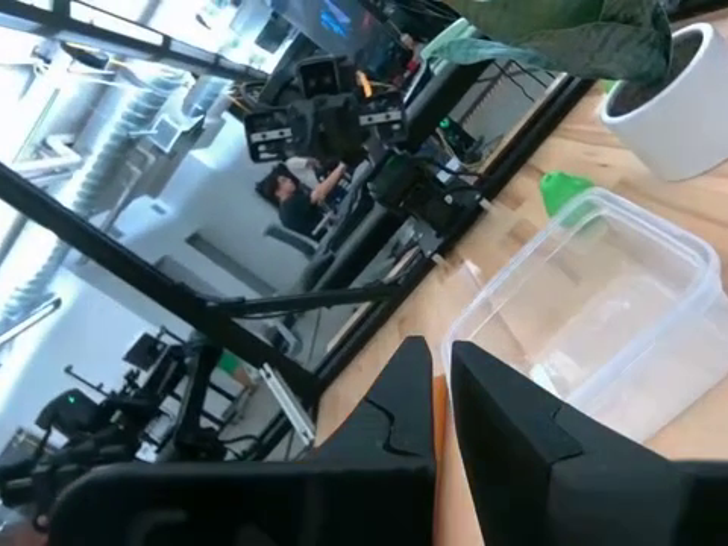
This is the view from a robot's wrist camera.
the potted plant at x=686, y=106 distance from fingertips: 0.343 m.
